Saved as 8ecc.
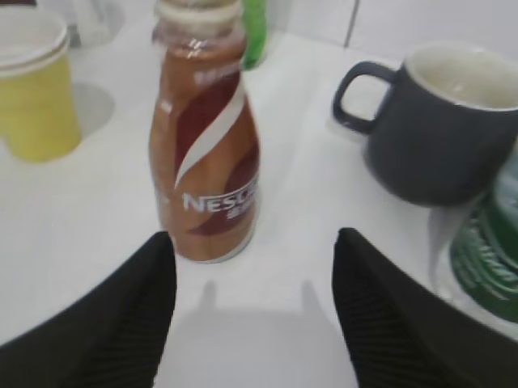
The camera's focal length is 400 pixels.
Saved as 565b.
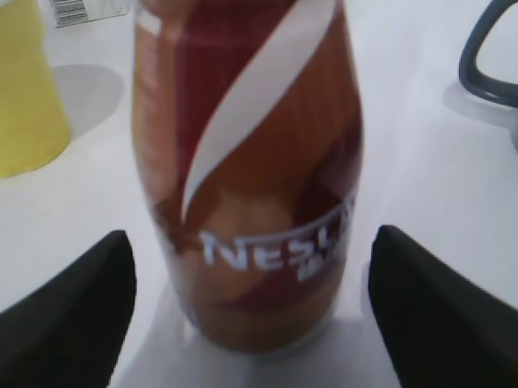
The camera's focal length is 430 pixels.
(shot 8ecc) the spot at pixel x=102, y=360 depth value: 3.4 in
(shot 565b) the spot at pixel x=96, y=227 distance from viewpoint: 6.4 in
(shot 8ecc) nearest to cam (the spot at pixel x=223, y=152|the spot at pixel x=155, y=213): the spot at pixel x=223, y=152
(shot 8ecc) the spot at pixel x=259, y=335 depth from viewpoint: 7.0 in
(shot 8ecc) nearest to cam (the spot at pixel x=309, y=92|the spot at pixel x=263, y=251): the spot at pixel x=263, y=251
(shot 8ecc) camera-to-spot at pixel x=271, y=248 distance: 8.4 in
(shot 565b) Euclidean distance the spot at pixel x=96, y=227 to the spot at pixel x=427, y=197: 4.9 in
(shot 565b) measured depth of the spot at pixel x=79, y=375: 3.5 in
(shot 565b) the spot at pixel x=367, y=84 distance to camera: 8.8 in
